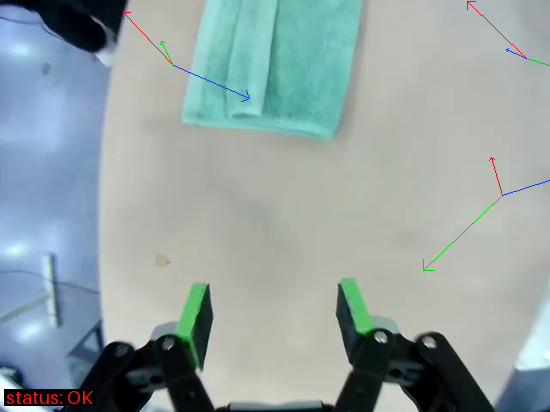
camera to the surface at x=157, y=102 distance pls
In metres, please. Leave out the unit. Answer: 0.328
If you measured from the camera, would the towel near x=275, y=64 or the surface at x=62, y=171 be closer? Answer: towel near x=275, y=64
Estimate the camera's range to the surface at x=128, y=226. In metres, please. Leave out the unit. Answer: 0.360
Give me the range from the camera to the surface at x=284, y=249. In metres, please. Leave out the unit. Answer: 0.331
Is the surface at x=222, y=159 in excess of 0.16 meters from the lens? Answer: Yes.
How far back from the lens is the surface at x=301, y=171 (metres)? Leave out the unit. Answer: 0.315
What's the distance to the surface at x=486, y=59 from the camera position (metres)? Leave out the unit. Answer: 0.258
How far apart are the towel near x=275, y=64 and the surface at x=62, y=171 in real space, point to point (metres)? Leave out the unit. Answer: 1.582
